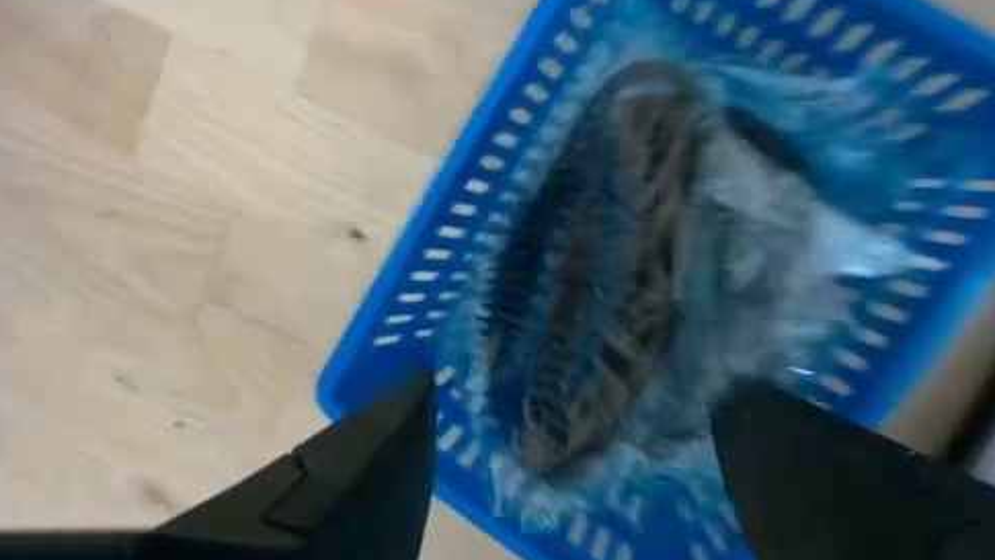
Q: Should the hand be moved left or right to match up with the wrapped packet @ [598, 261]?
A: right
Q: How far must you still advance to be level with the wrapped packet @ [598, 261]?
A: 3.1 inches
